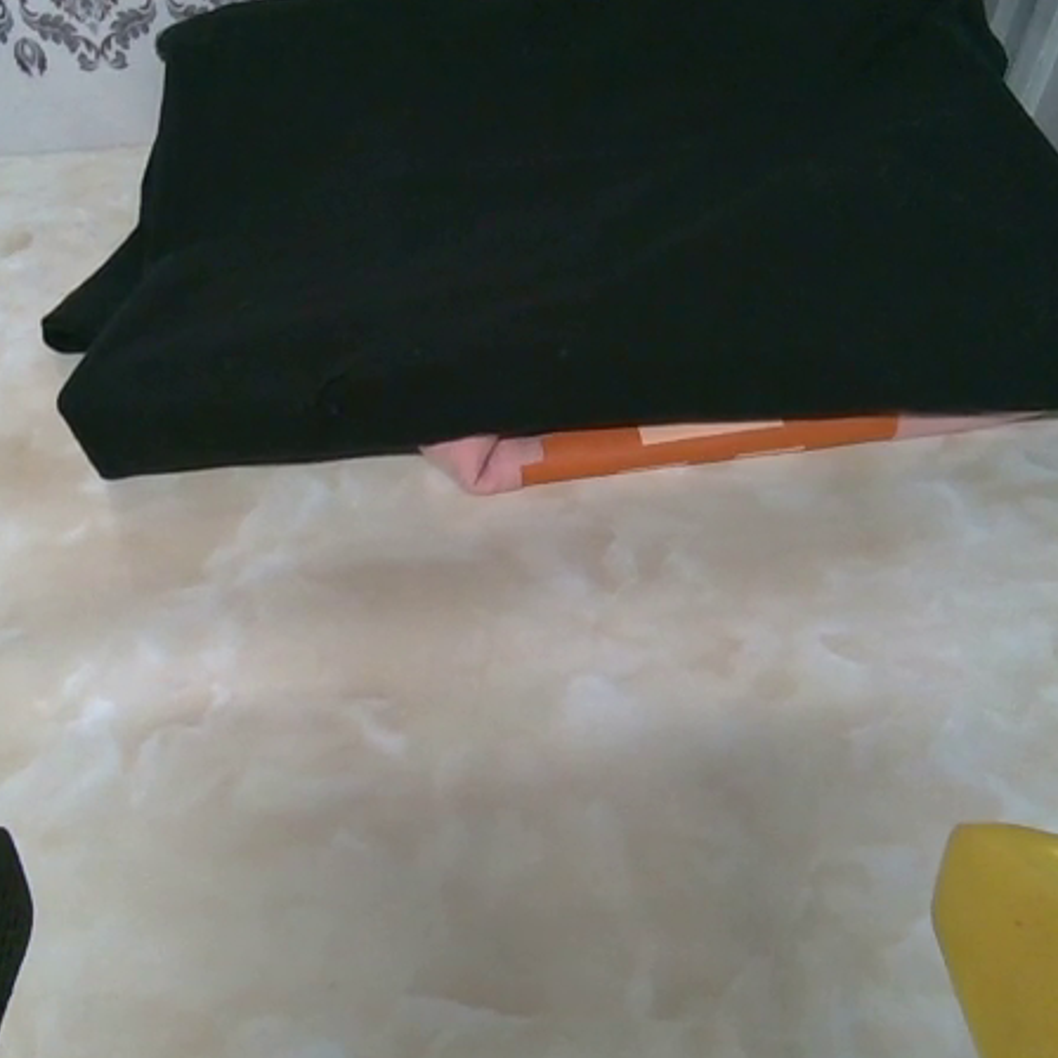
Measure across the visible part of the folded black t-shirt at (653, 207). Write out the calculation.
Actual size ≈ 31.0 cm
Opposite edges: (81, 286), (1057, 153)
Apparent size = √((1057 - 81)² + (286 - 153)²) = 985 px
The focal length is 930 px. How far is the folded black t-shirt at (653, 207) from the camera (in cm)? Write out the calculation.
Depth = focal length × actual size / apparent size = 930 × 31.0 / 985 = 29.3 cm
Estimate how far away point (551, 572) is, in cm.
23.9
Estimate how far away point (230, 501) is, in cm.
26.0
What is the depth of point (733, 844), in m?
0.188
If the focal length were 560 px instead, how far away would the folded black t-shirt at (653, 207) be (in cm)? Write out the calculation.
Depth = focal length × actual size / apparent size = 560 × 31.0 / 985 = 17.6 cm
